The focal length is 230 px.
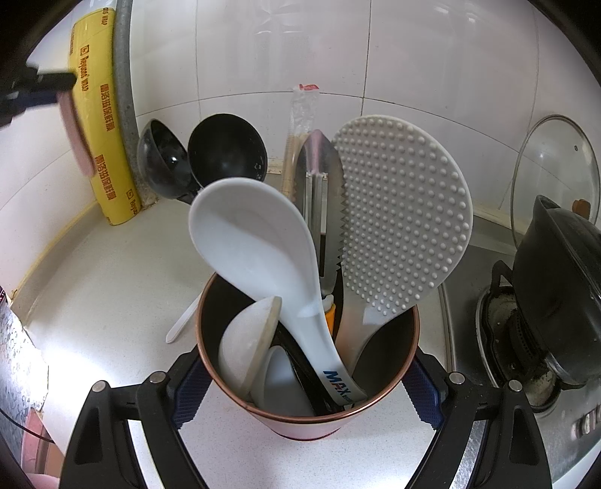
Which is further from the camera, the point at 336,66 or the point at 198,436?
the point at 336,66

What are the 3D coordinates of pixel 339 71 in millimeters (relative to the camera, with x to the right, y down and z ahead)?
(52, -271, 248)

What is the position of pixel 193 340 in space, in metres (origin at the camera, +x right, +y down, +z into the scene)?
(-0.109, 0.080, 0.204)

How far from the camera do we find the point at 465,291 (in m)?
0.239

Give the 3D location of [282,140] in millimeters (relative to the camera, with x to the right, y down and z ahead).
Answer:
(-34, -202, 351)

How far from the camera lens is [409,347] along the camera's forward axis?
0.084 m

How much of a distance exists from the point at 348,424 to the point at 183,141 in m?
0.528

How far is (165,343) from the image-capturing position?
19.9cm

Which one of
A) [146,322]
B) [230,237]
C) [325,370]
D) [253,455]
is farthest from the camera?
[146,322]

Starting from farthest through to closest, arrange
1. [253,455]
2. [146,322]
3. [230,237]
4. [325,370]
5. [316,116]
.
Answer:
[316,116]
[146,322]
[253,455]
[325,370]
[230,237]

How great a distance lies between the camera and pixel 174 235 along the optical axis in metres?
0.326

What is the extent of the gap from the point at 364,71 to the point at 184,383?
379mm

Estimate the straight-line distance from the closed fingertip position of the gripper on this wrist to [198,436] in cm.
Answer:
14.2

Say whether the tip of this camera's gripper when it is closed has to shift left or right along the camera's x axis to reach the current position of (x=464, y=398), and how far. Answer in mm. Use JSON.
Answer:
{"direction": "right", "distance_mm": 54}

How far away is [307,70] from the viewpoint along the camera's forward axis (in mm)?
257

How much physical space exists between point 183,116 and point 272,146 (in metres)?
0.204

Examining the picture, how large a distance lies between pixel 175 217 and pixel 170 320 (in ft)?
0.711

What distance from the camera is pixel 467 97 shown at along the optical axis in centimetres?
20.8

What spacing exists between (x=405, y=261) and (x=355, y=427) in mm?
157

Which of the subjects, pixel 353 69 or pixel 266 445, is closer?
pixel 266 445

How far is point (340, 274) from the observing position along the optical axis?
93mm

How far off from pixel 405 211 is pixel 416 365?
62 mm

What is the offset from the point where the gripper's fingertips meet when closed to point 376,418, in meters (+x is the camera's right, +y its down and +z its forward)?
(0.061, 0.095, 0.026)

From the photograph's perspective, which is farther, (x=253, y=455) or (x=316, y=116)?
(x=316, y=116)

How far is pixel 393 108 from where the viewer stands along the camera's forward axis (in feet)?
0.873

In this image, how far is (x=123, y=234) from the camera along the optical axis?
0.341 metres

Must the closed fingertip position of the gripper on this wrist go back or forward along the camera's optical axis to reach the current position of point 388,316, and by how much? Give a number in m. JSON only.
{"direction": "back", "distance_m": 0.046}
